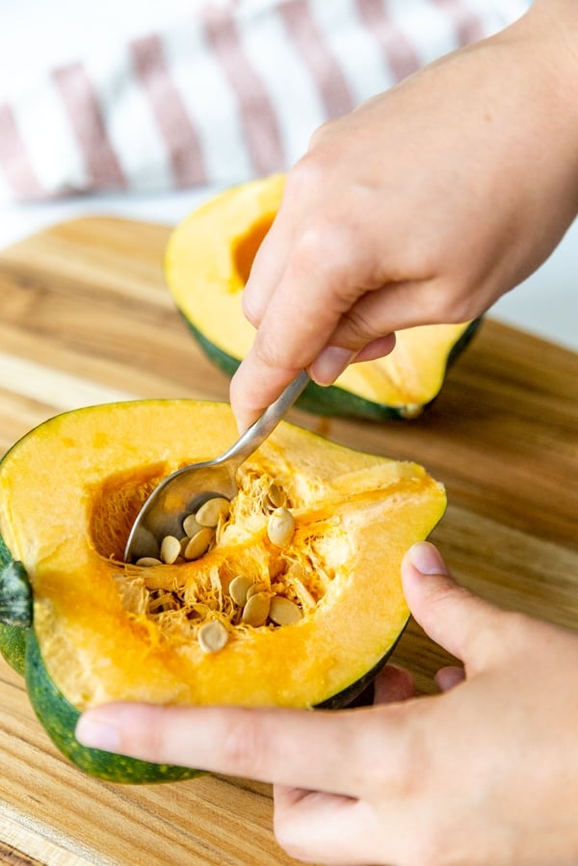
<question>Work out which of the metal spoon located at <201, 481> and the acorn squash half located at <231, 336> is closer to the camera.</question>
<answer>The metal spoon.</answer>
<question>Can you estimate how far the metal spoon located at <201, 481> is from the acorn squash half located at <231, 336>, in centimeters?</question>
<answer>9.4 centimeters.</answer>
